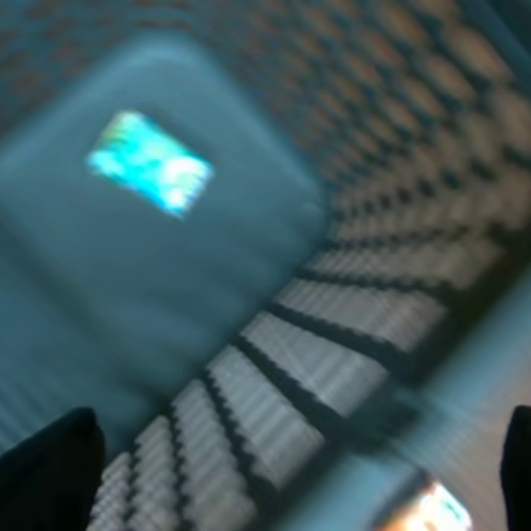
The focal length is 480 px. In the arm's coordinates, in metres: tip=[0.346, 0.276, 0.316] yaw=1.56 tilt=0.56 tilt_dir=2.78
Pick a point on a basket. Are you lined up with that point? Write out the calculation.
Basket: pixel (427, 133)
Where the gripper would land: (199, 334)
Error right in the picture ≈ 0.111 m
Error up in the picture ≈ 0.118 m
Picture right, in the arm's axes = (cos(yaw), sin(yaw)) = (cos(1.56), sin(1.56)) = (0.011, 1.000)
Picture up, in the arm's axes = (-sin(yaw), cos(yaw)) = (-1.000, 0.011)
Move = error right · picture right + error up · picture up = 0.111 · (0.011, 1.000) + 0.118 · (-1.000, 0.011) = (-0.117, 0.112) m
Goal = tip + move = (0.346, 0.276) + (-0.117, 0.112) = (0.229, 0.388) m
Distance to move = √((-0.117)² + 0.112²) = 0.162 m
Lined up (within 0.02 m)? 0.162 ≥ 0.02, so no
